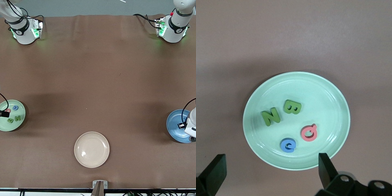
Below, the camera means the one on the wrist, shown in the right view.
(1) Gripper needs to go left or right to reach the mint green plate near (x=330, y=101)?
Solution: Right
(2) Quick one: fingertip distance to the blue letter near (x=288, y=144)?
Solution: 16.3 cm
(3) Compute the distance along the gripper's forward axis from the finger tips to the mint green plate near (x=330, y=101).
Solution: 14.0 cm
